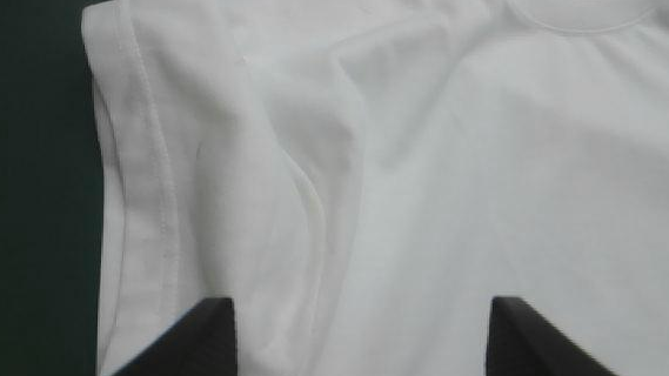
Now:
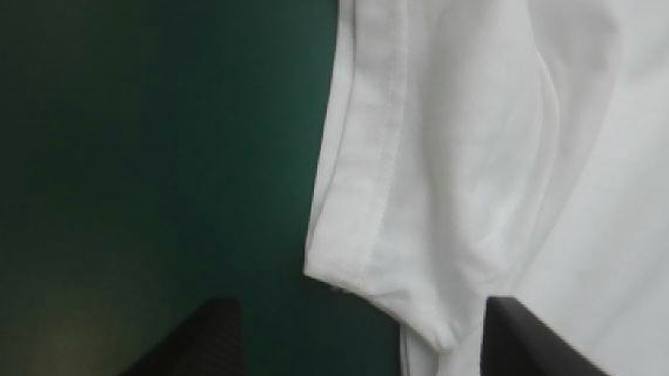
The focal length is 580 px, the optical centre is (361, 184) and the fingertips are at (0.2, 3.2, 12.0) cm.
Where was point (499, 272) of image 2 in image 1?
[286, 374]
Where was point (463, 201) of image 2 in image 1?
[242, 315]
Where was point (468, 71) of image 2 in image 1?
[227, 194]
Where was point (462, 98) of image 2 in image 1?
[226, 220]
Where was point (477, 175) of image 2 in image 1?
[252, 288]
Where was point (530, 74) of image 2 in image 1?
[285, 187]
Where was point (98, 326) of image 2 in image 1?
out of view
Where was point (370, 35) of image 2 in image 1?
[136, 175]
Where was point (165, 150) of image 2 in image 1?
out of view
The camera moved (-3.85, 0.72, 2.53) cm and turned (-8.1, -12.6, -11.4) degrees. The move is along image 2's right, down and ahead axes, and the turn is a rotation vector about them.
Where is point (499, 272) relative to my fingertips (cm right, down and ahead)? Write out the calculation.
Match in image 1: (286, 374)
Lens distortion: small
Corrected for the turn = (286, 374) rotated by (8.1, 12.6, 11.4) degrees = (387, 280)
Parallax in x = 387 - 499 = -112 px
Pixels from centre = 387 - 361 = 26 px
Depth = (focal length · move right - pixels from centre · move ahead) / parallax = (580 · (-3.85) - 26 · 2.53) / (-112) = (-2233 - 65.78) / (-112) = -2298.78 / (-112) = 20.5 cm
Right of the camera = (x - centre x) · depth / focal length = (499 - 361) · 20.5 / 580 = 4.9 cm
Down from the camera = (y - centre y) · depth / focal length = (272 - 184) · 20.5 / 580 = 3.1 cm
From the fingertips = (right, down, depth) - fingertips = (4.9, 3.1, 20.5) - (0.2, 3.2, 12.0) = (4.7, -0.1, 8.5) cm
Between the fingers? no
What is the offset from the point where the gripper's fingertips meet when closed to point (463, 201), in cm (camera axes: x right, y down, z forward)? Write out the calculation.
Match in image 1: (242, 315)
Lens distortion: small
Corrected for the turn = (242, 315) rotated by (8.1, 12.6, 11.4) degrees = (357, 217)
Parallax in x = 357 - 463 = -106 px
Pixels from centre = 357 - 361 = -4 px
Depth = (focal length · move right - pixels from centre · move ahead) / parallax = (580 · (-3.85) - (-4) · 2.53) / (-106) = (-2233 - (-10.12)) / (-106) = -2222.88 / (-106) = 21.0 cm
Right of the camera = (x - centre x) · depth / focal length = (463 - 361) · 21.0 / 580 = 3.7 cm
Down from the camera = (y - centre y) · depth / focal length = (201 - 184) · 21.0 / 580 = 0.6 cm
From the fingertips = (right, down, depth) - fingertips = (3.7, 0.6, 21.0) - (0.2, 3.2, 12.0) = (3.5, -2.6, 9.0) cm
Between the fingers? no
